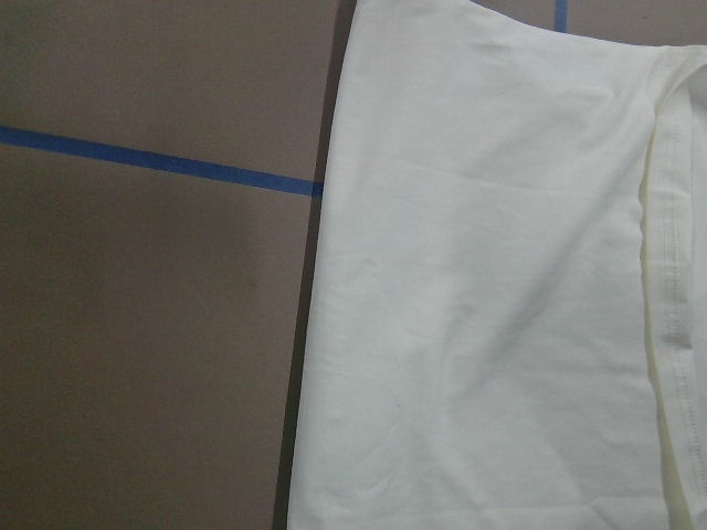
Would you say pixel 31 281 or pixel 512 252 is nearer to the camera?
pixel 31 281

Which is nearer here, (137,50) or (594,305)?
(137,50)

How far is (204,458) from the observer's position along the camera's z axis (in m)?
0.298

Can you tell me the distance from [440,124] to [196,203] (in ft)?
0.559

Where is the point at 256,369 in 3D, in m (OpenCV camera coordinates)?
(-0.059, 0.061, 0.310)

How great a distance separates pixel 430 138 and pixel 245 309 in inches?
6.58

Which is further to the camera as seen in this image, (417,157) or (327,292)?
(417,157)

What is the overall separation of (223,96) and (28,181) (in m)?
0.125

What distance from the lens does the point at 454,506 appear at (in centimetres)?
32.0

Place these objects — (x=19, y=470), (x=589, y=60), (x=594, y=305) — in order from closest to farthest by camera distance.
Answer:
1. (x=19, y=470)
2. (x=594, y=305)
3. (x=589, y=60)

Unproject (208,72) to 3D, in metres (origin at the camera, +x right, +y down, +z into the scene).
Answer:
(-0.093, -0.125, 0.327)

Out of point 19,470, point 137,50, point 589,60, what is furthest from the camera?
point 589,60

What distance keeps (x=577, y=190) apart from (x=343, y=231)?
0.565ft

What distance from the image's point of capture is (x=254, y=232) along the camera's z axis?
32.0 cm

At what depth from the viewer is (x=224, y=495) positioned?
29.7cm

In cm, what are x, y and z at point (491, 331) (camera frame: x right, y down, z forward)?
(9.0, 4.2, 33.9)

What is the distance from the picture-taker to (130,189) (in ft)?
1.013

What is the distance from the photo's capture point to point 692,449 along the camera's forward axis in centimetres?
35.6

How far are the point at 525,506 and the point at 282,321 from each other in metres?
0.196

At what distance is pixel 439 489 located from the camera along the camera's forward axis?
319 mm

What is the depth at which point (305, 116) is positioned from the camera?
1.101 feet

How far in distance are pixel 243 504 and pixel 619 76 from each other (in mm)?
397

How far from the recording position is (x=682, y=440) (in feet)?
1.167
